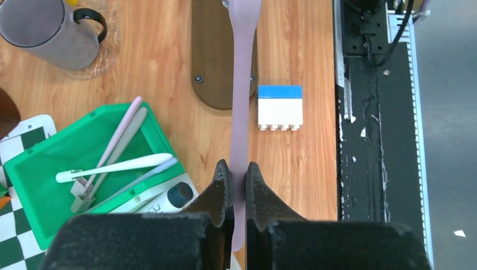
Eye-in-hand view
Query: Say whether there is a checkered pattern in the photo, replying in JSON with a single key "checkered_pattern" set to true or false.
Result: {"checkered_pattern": true}
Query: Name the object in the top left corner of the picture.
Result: A grey mug
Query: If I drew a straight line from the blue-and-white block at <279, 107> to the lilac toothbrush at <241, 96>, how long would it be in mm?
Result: about 261 millimeters
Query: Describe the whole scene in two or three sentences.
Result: A black gripper holds a long, thin lilac object above a wooden table. On the table are a grey mug, a green bin with slender-handled items in it, a brown board and a small blue-and-white block. A black-and-white checked surface shows at the left, and a grey floor is visible beyond the table on the right.
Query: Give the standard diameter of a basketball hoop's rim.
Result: 18 inches (about 46 cm)
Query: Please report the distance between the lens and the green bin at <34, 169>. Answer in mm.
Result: about 316 millimeters
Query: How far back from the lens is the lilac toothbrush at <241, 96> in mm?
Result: about 99 millimeters
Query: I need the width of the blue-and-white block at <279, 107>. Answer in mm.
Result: about 64 millimeters
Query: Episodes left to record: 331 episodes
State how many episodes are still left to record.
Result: There are 331 episodes left to record.
